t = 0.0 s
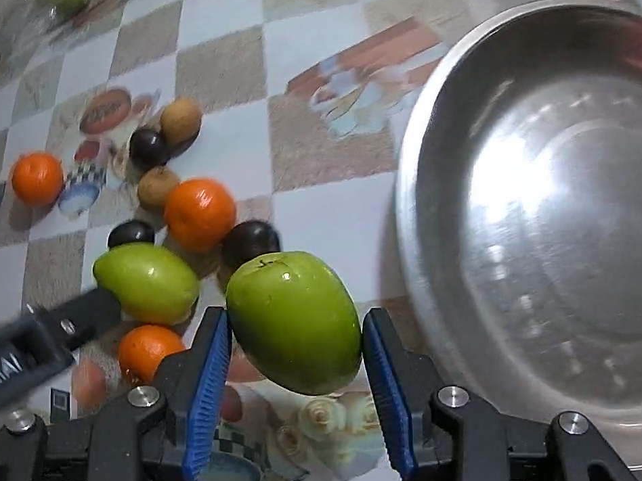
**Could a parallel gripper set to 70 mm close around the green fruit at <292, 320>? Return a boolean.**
True

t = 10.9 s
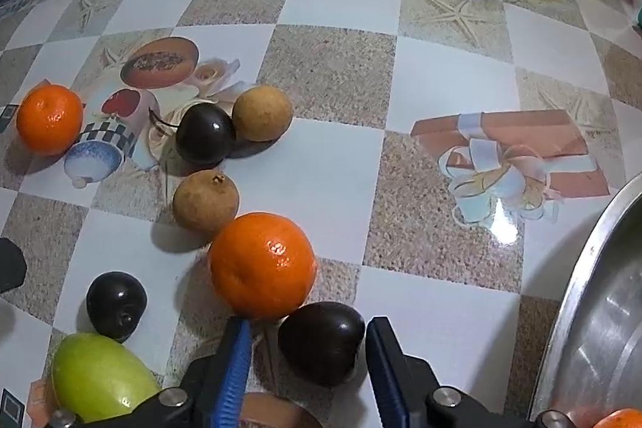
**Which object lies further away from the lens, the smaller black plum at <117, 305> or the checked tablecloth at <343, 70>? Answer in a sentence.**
Of the pair the smaller black plum at <117, 305> and the checked tablecloth at <343, 70>, the one farther out is the checked tablecloth.

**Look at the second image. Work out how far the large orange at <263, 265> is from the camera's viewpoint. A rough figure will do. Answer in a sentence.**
Seen from the camera, the large orange at <263, 265> lies at a depth of 114 mm.

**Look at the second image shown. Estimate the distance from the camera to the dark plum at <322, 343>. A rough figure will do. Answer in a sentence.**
By my estimate, the dark plum at <322, 343> is 114 mm from the camera.

